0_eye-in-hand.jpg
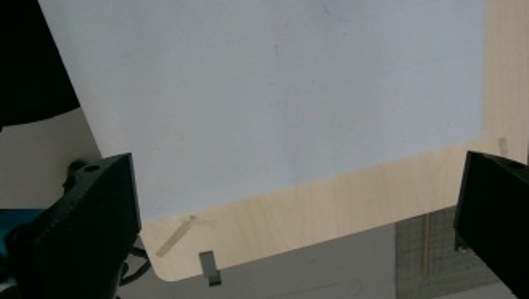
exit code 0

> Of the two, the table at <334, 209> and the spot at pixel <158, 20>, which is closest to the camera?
The spot at pixel <158, 20>.
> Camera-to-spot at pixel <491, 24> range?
Around 47.4 centimeters.
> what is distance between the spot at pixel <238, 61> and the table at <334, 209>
Around 26.9 centimeters.
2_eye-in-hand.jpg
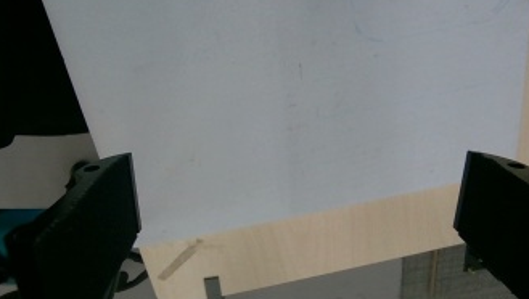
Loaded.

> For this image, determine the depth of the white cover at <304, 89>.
Around 39.1 centimeters.
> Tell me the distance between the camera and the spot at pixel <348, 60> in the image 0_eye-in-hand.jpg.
Around 43.4 centimeters.
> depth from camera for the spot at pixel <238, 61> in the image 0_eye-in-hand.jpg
Around 41.4 centimeters.
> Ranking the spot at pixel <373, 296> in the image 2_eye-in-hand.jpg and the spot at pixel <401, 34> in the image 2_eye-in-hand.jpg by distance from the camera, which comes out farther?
The spot at pixel <373, 296> in the image 2_eye-in-hand.jpg.
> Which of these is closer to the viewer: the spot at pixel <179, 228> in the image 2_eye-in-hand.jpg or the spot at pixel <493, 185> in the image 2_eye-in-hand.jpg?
The spot at pixel <493, 185> in the image 2_eye-in-hand.jpg.
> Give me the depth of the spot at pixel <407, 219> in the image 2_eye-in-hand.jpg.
Around 50.1 centimeters.
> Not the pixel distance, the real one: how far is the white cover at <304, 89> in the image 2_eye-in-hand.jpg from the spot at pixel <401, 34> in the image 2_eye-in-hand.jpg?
Around 12.0 centimeters.
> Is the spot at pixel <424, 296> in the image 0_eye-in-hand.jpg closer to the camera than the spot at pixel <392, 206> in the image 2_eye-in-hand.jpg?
No.
